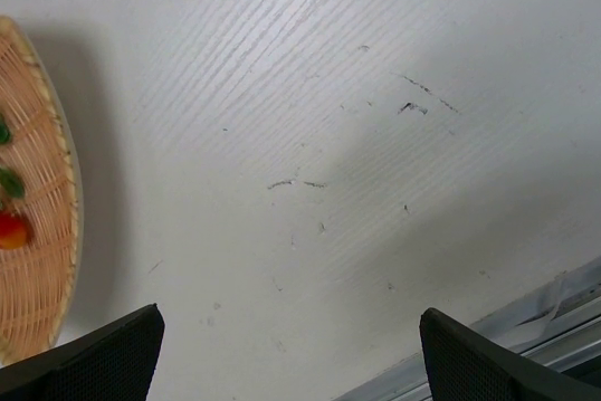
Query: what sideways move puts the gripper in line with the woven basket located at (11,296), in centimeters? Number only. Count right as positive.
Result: -21.0
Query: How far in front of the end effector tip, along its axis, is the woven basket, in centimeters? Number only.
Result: 9.8
